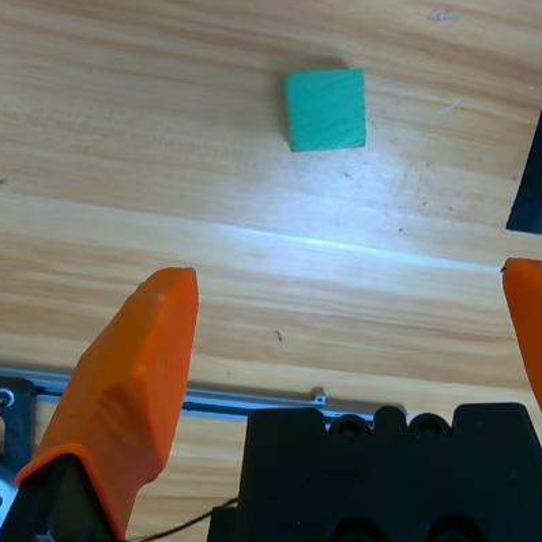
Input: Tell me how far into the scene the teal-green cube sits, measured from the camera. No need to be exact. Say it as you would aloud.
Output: twenty-eight centimetres
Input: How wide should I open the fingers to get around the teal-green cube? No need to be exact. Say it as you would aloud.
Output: four centimetres
